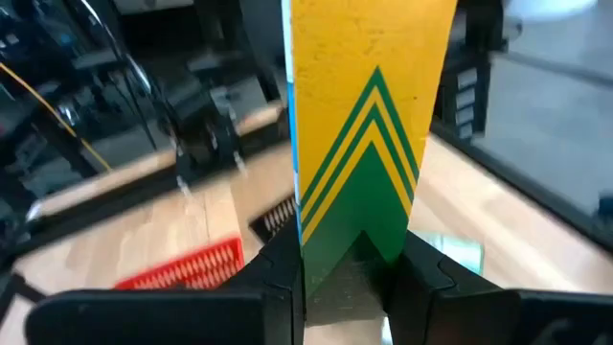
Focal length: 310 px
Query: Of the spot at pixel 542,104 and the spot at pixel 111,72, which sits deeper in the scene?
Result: the spot at pixel 542,104
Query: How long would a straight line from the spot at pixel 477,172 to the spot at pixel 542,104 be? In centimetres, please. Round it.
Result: 191 cm
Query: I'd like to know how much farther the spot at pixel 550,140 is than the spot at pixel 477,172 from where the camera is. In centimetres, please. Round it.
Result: 121 cm
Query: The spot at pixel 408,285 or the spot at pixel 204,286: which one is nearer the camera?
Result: the spot at pixel 408,285
